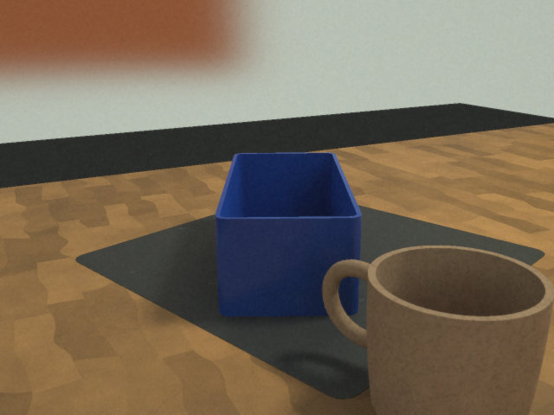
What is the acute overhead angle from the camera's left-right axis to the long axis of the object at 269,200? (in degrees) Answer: 90
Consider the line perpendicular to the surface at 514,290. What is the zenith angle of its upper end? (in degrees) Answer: 89
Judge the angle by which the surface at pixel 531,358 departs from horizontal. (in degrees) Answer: 88
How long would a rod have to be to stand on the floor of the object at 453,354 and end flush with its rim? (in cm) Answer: 7
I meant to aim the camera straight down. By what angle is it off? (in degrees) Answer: 72
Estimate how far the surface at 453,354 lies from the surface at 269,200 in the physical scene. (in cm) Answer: 35
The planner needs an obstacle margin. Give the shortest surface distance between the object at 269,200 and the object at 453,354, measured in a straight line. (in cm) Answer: 4
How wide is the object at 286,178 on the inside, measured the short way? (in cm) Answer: 9
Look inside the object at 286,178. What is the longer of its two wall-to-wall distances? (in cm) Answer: 20
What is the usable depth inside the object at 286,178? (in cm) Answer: 7
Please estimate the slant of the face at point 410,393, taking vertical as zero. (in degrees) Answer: 4
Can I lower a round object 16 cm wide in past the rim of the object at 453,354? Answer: no
